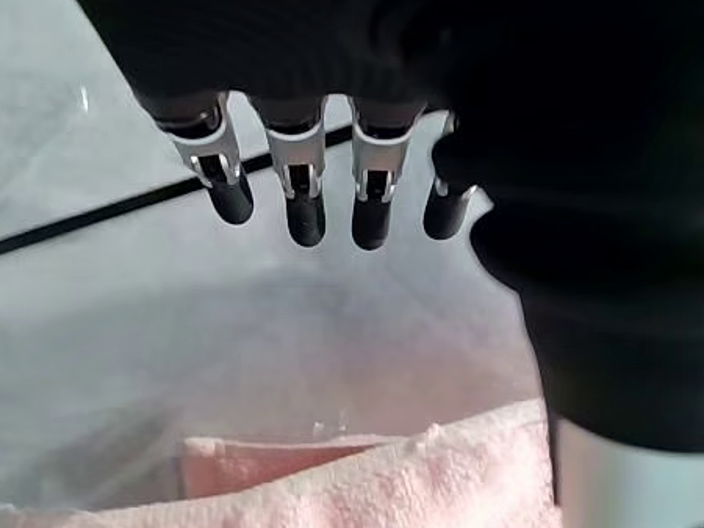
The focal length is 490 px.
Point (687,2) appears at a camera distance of 4 centimeters.
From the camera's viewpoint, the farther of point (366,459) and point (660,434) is point (366,459).
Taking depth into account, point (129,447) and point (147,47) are 21 centimeters apart.
